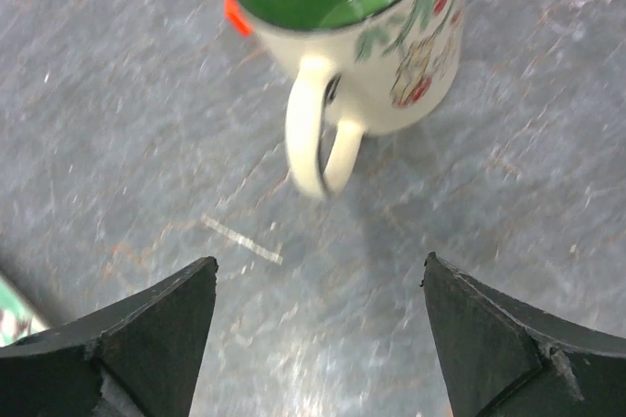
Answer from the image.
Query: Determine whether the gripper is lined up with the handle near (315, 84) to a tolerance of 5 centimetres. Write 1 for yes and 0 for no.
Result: 1
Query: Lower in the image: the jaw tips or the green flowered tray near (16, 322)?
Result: In the image, the green flowered tray near (16, 322) appears lower than the jaw tips.
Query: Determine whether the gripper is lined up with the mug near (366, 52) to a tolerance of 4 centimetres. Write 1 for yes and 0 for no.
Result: 0
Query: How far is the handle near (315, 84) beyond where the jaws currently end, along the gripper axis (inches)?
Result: The handle near (315, 84): 2.5 inches.
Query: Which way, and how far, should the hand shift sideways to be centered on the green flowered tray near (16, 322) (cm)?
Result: 24.2 centimetres to the left, more or less.
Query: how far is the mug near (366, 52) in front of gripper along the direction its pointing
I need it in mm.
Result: Estimated 70 millimetres.
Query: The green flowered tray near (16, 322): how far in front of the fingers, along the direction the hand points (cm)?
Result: Something like 5.2 centimetres.
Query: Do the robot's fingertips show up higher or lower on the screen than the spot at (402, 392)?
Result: The robot's fingertips are higher in the image.
